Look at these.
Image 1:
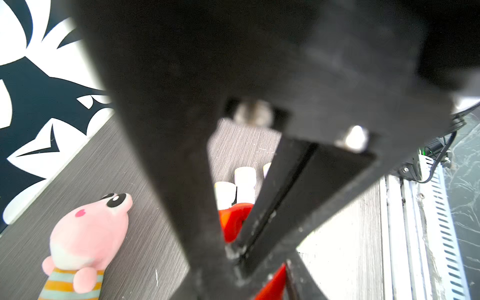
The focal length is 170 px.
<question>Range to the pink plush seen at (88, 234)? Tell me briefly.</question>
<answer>Close to 260 millimetres.</answer>
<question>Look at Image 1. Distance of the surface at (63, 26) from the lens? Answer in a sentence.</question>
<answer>I'd say 377 millimetres.</answer>
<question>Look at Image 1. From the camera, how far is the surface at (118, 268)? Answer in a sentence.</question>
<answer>That's 308 millimetres.</answer>
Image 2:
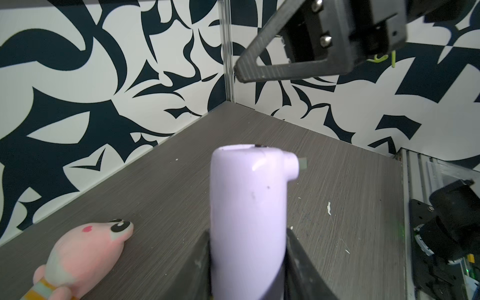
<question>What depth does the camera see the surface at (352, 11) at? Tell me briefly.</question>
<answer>Looks like 110 millimetres.</answer>
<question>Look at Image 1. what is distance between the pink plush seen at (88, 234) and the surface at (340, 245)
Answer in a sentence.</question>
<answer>It comes to 432 millimetres.</answer>
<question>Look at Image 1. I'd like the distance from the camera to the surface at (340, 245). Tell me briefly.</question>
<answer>Maybe 319 millimetres.</answer>
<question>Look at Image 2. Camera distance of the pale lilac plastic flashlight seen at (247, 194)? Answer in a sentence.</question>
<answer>That's 64 millimetres.</answer>
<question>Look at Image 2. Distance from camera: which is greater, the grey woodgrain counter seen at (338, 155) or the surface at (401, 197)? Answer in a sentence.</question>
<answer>The grey woodgrain counter seen at (338, 155) is more distant.</answer>
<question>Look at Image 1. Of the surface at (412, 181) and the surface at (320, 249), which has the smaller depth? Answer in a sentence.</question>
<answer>The surface at (320, 249) is nearer the lens.</answer>
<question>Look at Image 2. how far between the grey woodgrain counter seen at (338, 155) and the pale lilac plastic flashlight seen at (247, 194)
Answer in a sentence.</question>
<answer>I'd say 584 millimetres.</answer>
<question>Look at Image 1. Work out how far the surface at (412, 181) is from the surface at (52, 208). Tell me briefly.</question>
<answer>Roughly 796 millimetres in a straight line.</answer>
